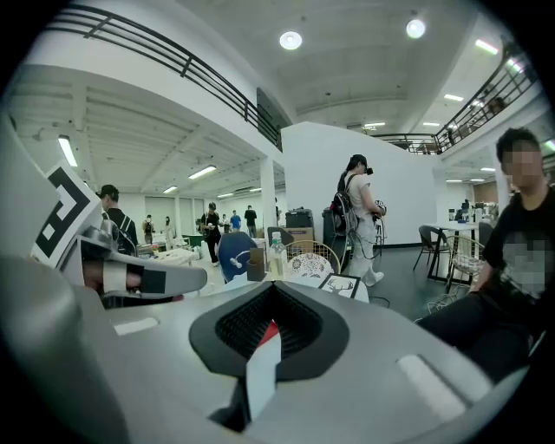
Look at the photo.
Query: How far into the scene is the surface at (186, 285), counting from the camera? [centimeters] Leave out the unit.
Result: 10.1
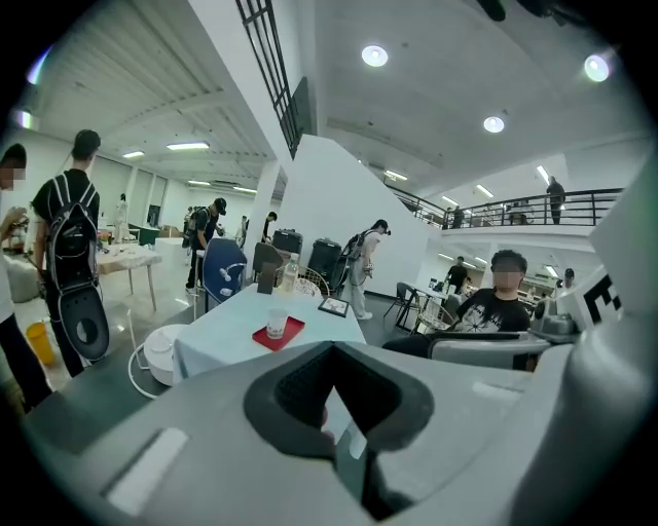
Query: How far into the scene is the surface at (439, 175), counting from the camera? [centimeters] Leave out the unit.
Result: 478.4
